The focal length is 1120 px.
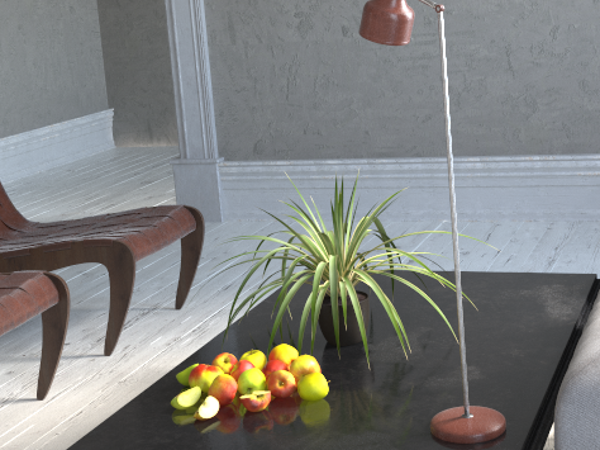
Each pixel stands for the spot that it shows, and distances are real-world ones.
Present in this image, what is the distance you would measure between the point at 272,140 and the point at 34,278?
7.55 feet

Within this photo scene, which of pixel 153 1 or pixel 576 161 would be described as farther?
pixel 153 1

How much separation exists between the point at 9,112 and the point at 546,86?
3782 mm

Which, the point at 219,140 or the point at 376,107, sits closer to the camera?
the point at 376,107

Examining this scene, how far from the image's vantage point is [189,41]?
5.27 metres

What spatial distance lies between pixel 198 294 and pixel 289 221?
118 cm

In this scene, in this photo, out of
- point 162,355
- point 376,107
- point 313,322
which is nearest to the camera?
point 313,322

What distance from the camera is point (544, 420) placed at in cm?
215

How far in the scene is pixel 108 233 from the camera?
3695 millimetres

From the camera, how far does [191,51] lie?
17.3ft

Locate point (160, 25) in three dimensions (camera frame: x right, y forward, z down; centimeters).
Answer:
(-100, 795, -142)

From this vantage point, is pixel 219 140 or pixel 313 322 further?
pixel 219 140

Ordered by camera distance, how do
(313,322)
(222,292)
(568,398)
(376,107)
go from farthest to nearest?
(376,107) → (222,292) → (313,322) → (568,398)

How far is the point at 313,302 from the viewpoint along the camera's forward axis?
90.8 inches

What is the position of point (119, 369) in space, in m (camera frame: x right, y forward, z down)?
(-0.55, 3.46, 0.44)

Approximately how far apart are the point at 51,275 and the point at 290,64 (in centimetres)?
228

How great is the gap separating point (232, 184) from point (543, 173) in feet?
4.86

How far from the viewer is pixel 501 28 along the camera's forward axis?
4756mm

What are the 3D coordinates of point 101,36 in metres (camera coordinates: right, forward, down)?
(-1.45, 8.14, -1.38)

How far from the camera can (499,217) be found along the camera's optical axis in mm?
4935

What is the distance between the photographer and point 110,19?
8084 mm

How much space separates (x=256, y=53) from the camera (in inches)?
204

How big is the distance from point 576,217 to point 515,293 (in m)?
2.05
